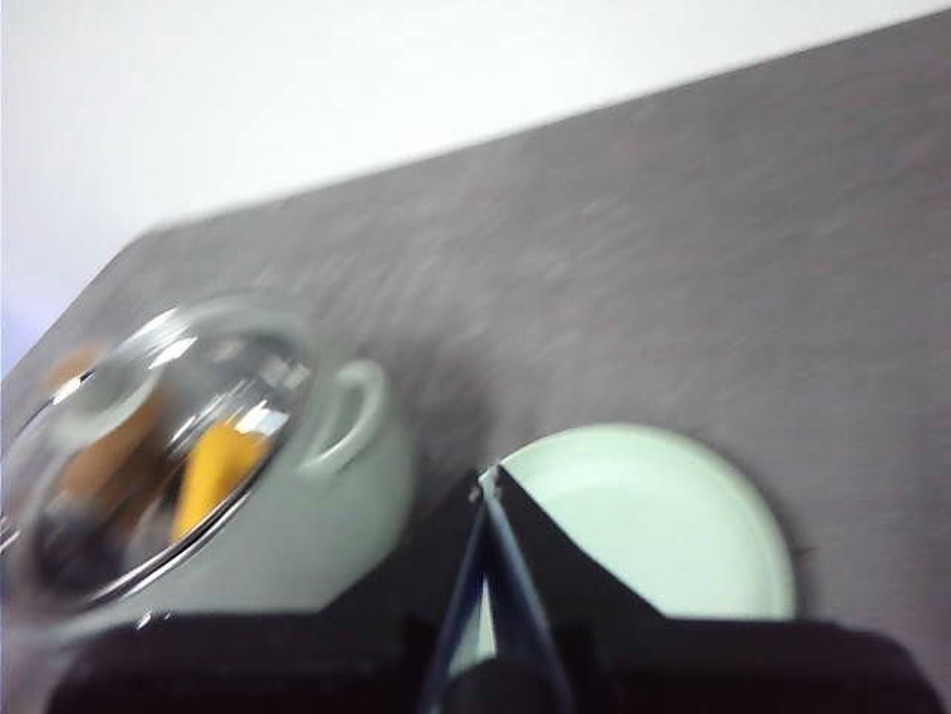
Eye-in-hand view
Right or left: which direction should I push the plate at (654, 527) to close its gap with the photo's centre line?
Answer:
left
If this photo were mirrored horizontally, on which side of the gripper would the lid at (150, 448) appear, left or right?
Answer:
right
